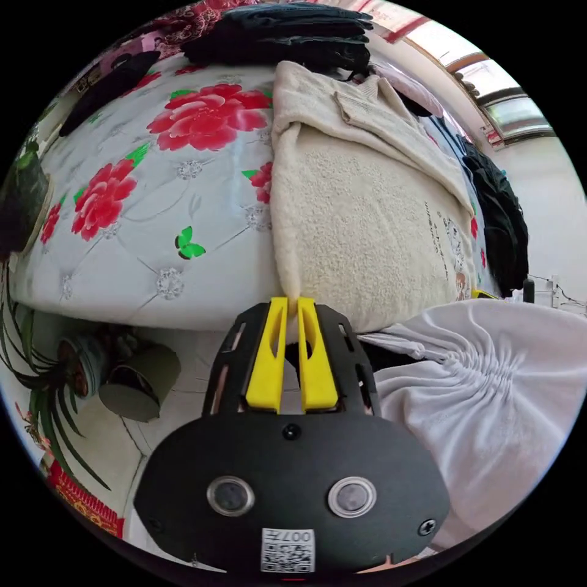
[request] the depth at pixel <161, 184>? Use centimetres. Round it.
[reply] 14 centimetres
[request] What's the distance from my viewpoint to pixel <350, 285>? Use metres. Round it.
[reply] 0.19 metres
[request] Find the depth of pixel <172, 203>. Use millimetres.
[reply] 150 millimetres
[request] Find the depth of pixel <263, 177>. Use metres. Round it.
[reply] 0.18 metres
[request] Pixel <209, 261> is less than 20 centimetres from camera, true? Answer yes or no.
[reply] yes
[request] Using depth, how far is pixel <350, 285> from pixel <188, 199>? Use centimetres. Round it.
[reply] 21 centimetres
